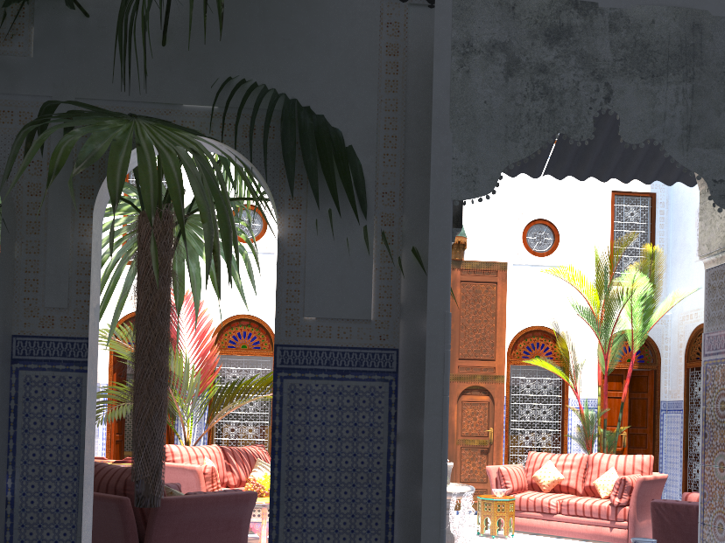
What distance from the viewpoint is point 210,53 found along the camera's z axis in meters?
3.05

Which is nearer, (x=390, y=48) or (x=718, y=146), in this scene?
(x=718, y=146)

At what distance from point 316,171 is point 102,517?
183cm

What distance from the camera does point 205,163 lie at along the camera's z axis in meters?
2.62

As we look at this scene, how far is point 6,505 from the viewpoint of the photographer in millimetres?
2654

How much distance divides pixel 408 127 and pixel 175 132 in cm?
90

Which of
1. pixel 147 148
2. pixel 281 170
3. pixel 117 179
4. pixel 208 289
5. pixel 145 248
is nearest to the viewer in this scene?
pixel 117 179

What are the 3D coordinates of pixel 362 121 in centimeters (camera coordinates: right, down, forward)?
(0, -56, 306)

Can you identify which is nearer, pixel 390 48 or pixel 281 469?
pixel 281 469

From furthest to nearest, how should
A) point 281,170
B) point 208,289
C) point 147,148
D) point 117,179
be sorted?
1. point 208,289
2. point 281,170
3. point 147,148
4. point 117,179

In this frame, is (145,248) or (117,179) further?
(145,248)

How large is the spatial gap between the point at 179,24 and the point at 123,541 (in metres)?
2.14

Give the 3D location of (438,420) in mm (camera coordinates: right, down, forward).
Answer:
(262, 508, 2604)

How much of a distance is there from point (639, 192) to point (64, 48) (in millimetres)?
6505

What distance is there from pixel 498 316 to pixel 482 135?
5.07 meters

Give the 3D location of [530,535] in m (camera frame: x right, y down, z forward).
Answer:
(1.40, 2.17, 6.14)

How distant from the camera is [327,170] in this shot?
9.60 feet

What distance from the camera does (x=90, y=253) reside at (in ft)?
9.39

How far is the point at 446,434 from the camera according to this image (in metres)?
2.60

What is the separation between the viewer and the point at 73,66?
2.98 meters

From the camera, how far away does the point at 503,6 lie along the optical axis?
2.89m

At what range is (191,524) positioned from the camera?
3.39 metres

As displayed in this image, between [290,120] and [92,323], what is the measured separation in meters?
1.03
